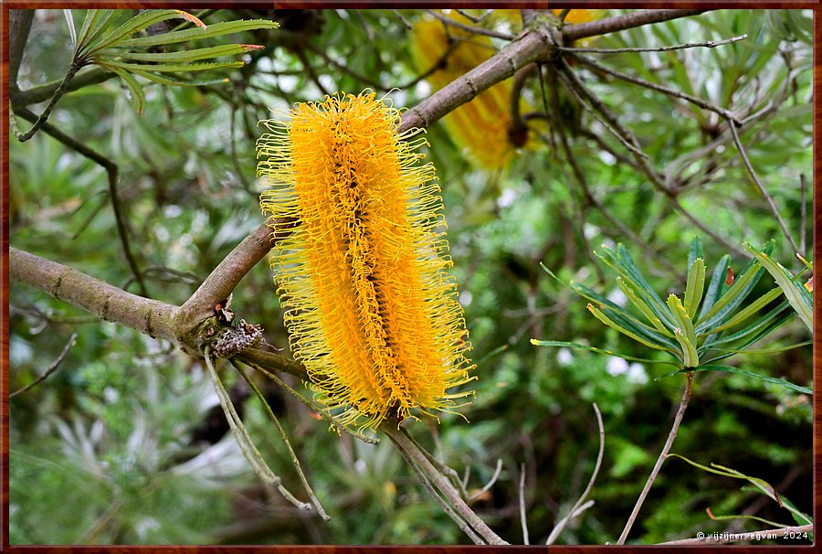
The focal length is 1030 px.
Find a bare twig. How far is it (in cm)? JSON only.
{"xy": [111, 188], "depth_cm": 59.0}
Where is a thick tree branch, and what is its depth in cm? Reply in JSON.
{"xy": [422, 120], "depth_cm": 45.6}
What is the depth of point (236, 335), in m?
0.424
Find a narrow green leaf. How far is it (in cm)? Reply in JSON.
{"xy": [202, 32], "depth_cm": 45.0}
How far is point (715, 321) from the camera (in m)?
0.472
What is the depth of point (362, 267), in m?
0.424
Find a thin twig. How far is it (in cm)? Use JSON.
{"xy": [640, 155], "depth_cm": 53.2}
